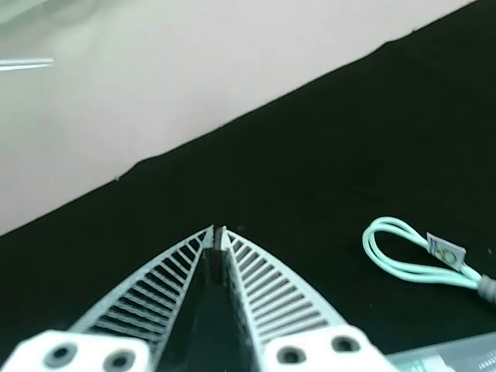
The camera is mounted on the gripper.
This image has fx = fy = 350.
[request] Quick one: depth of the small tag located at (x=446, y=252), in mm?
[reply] About 285 mm.
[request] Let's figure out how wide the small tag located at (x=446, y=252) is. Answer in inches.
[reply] It's about 0.6 in across.
